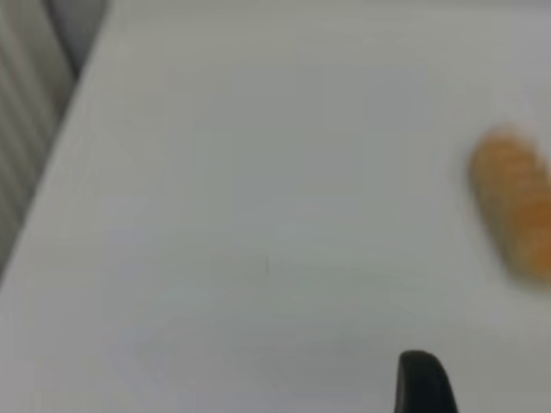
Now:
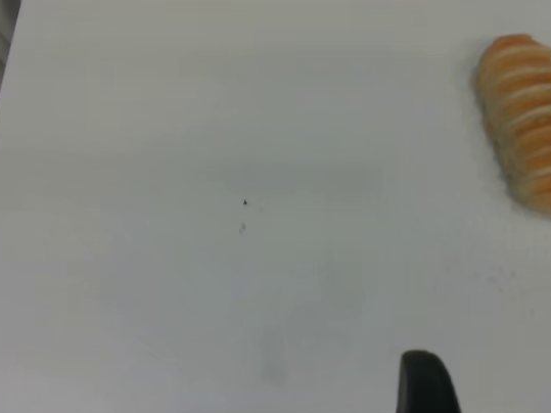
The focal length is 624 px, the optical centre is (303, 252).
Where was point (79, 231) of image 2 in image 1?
[110, 291]
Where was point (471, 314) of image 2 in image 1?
[478, 372]
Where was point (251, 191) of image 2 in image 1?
[271, 262]
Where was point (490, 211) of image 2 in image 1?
[489, 284]
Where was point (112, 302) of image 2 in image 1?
[135, 353]
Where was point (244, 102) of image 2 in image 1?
[267, 192]
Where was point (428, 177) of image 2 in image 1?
[431, 255]
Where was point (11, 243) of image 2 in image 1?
[45, 300]
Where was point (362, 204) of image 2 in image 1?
[372, 276]
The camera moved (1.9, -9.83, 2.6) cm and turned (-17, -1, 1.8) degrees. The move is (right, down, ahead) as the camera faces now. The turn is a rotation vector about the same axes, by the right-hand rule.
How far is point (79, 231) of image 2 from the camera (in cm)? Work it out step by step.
In image 1: (110, 291)
Lens distortion: small
With the camera's turn undone = (110, 291) rotated by (17, 1, -1.8) degrees = (116, 109)
Disparity in y = 109 − 231 = -122 px
Pixels from centre = 109 − 252 = -143 px
Depth = (focal length × move down − pixels from centre × move ahead) ÷ disparity = (624 × (-9.83) − (-143) × 2.6) ÷ (-122) = (-6133.92 − (-371.8)) ÷ (-122) = -5762.12 ÷ (-122) = 47.2 cm
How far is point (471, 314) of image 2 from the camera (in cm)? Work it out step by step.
In image 1: (478, 372)
Lens distortion: small
With the camera's turn undone = (478, 372) rotated by (17, 1, -1.8) degrees = (489, 180)
Disparity in y = 180 − 314 = -134 px
Pixels from centre = 180 − 252 = -72 px
Depth = (focal length × move down − pixels from centre × move ahead) ÷ disparity = (624 × (-9.83) − (-72) × 2.6) ÷ (-134) = (-6133.92 − (-187.2)) ÷ (-134) = -5946.72 ÷ (-134) = 44.4 cm
